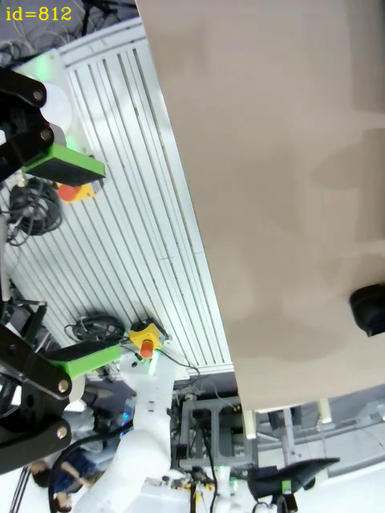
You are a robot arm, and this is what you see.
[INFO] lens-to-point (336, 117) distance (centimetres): 35.7
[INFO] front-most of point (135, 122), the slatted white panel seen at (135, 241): point (135, 122)
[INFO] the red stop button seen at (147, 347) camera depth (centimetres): 78.8
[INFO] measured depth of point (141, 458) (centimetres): 62.0
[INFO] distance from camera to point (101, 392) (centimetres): 271.3
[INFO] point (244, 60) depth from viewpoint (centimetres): 32.4
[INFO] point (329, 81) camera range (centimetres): 32.6
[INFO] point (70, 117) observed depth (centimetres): 49.1
